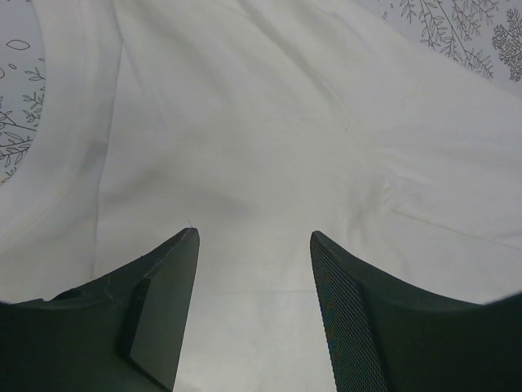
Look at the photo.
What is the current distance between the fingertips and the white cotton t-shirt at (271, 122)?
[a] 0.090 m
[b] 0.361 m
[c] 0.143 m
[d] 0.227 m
a
